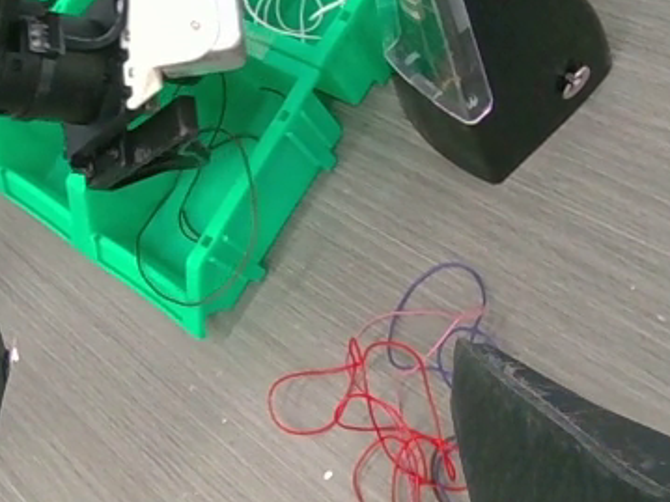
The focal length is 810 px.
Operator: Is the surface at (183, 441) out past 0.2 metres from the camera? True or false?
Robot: true
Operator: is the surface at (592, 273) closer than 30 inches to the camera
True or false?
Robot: true
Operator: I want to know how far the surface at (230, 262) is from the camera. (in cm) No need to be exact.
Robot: 50 centimetres
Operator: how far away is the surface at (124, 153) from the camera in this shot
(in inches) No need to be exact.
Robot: 17 inches
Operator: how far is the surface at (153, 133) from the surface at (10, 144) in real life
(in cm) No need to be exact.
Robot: 24 centimetres
